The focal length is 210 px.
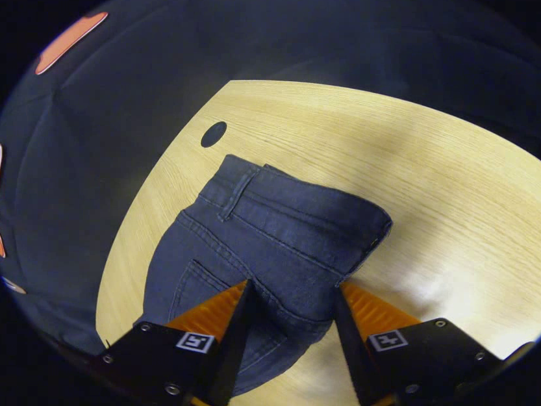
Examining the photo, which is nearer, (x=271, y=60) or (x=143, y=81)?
(x=143, y=81)

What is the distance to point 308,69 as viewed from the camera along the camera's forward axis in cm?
40.8

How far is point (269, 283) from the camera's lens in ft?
0.501

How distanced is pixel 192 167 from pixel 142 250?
18.7 cm

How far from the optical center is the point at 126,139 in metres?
0.312

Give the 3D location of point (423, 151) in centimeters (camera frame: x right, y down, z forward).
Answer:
(13.7, -5.3, 14.6)

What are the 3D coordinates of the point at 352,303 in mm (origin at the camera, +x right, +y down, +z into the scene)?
(48, 69, 106)

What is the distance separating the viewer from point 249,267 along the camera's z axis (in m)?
0.167

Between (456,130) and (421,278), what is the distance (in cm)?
16.3

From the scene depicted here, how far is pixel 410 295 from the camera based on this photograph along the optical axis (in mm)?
114

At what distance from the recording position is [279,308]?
139 millimetres

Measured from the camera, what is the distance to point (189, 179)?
11.72 inches

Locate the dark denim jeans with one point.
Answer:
[267,232]

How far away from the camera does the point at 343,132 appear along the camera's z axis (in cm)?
19.7

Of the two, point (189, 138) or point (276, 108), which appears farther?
point (189, 138)

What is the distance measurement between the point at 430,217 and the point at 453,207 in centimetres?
2.4

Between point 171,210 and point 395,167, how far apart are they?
11.84 inches

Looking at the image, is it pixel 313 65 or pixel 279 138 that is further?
pixel 313 65
